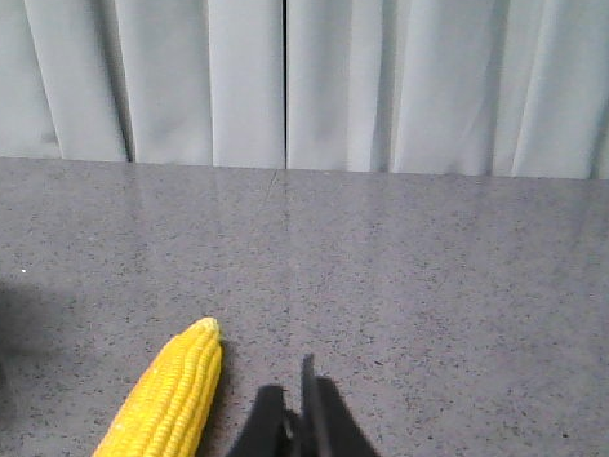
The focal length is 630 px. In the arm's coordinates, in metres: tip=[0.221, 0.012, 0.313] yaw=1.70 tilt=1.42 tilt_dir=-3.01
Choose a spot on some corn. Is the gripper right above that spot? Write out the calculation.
Corn: pixel (150, 439)
Where the gripper would land: below the image
Error right in the image ≈ -0.082 m
Error up in the image ≈ 0.161 m
Image right, in the arm's axes = (cos(yaw), sin(yaw)) = (cos(1.70), sin(1.70)) = (-0.129, 0.992)
Image up, in the arm's axes = (-sin(yaw), cos(yaw)) = (-0.992, -0.129)
Move = error right · image right + error up · image up = -0.082 · (-0.129, 0.992) + 0.161 · (-0.992, -0.129) = (-0.149, -0.102) m
New position = tip + move = (0.221, 0.012) + (-0.149, -0.102) = (0.072, -0.090) m
Length of the move = √((-0.149)² + (-0.102)²) = 0.181 m
Lined up (within 0.02 m)? 0.181 ≥ 0.02, so no
